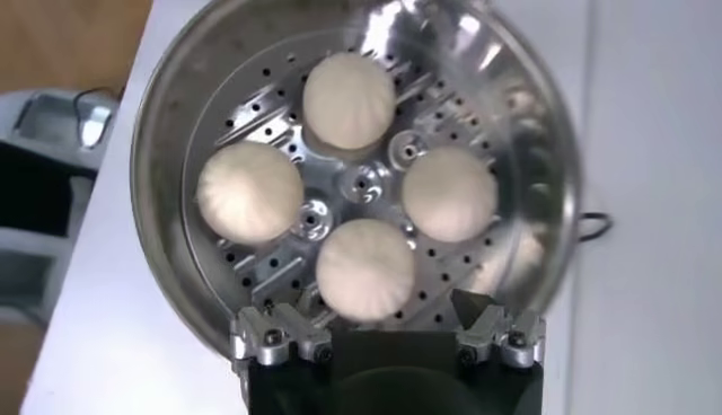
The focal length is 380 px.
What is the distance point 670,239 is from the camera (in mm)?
507

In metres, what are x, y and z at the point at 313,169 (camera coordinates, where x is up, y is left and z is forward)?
(0.035, 0.043, 0.308)

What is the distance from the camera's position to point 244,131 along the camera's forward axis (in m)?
0.30

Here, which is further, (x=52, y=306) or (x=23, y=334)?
(x=23, y=334)

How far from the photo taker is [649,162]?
1.719 ft

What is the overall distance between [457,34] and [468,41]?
0.01 metres

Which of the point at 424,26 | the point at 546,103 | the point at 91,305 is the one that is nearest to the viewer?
the point at 546,103

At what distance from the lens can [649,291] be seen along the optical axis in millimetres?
489

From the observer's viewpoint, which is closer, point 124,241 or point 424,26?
point 424,26

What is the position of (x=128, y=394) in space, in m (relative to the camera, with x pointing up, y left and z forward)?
(-0.193, 0.251, 0.392)

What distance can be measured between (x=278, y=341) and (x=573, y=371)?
44.5 cm

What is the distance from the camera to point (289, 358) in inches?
5.84

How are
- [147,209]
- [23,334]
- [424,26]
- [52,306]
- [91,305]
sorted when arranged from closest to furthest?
[147,209] < [424,26] < [91,305] < [52,306] < [23,334]

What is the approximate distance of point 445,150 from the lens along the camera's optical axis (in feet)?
0.96

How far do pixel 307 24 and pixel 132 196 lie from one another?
7.69 inches

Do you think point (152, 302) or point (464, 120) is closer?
point (464, 120)

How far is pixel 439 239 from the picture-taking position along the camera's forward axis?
0.984 feet

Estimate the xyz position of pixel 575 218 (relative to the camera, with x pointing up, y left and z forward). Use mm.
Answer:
(-4, -145, 257)

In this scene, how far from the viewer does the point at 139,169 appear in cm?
22.2

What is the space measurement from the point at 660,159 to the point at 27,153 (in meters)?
1.14

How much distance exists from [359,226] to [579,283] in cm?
35.6

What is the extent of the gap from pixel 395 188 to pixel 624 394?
0.41m

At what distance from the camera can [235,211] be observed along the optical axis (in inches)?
9.99
